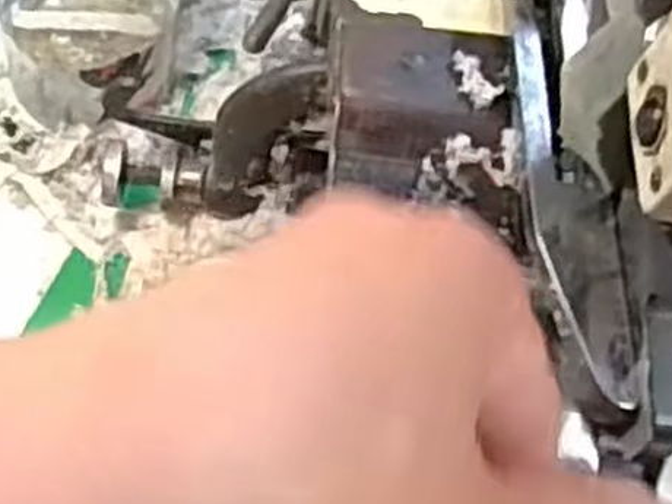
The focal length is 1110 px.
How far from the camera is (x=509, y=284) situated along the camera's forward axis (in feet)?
0.634

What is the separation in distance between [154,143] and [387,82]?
15.3cm

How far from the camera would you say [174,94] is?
1.409 ft

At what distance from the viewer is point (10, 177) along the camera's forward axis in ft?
1.341

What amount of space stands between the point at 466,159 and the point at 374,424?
0.445 feet

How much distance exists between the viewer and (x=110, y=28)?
0.413 m

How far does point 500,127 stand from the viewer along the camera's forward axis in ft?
0.939

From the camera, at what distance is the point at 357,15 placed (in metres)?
0.298

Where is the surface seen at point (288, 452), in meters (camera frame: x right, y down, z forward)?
(-0.007, 0.027, 0.154)

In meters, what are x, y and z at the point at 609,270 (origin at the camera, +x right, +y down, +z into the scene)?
(0.060, 0.004, 0.262)

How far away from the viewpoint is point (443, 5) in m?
0.302

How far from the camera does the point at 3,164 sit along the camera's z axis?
16.14 inches

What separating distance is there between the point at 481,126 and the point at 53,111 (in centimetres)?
18.9

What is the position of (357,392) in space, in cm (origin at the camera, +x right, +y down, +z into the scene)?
(0.2, 1.9, 16.0)

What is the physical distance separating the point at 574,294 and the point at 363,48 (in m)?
0.084

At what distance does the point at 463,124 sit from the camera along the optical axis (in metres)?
0.287
